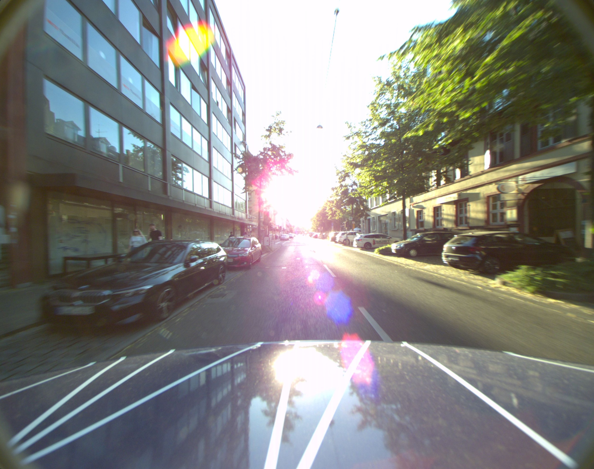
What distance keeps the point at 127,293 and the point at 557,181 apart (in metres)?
16.7

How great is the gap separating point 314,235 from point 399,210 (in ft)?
138

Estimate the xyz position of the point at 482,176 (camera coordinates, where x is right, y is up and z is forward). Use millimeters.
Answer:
(12302, 4035, 13892)

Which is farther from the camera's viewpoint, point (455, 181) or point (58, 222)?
point (455, 181)

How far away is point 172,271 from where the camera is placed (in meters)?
4.57

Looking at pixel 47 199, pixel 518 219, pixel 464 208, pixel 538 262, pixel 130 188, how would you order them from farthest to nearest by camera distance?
pixel 464 208 → pixel 518 219 → pixel 130 188 → pixel 538 262 → pixel 47 199

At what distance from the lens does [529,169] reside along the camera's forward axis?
1105cm

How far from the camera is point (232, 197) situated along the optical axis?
23831 mm

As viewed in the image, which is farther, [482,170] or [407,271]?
[482,170]

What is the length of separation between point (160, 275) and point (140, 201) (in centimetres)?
576

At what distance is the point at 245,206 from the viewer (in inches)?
1180

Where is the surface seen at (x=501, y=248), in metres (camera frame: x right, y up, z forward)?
(7.01, -0.40, 7.18)

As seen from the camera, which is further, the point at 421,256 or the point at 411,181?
the point at 421,256

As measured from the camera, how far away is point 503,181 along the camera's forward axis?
11.7 meters

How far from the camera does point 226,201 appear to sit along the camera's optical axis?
2385 cm

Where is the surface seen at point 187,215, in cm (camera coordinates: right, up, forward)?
(-724, 137, 1364)

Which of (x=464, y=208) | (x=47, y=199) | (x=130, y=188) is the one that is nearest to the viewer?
(x=47, y=199)

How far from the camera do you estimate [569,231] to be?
11.9m

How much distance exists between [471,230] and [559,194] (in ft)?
14.3

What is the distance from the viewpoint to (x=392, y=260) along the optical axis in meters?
12.4

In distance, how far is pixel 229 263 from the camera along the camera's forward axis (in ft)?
28.4

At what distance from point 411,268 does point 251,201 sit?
4120cm

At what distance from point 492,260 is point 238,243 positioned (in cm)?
1039
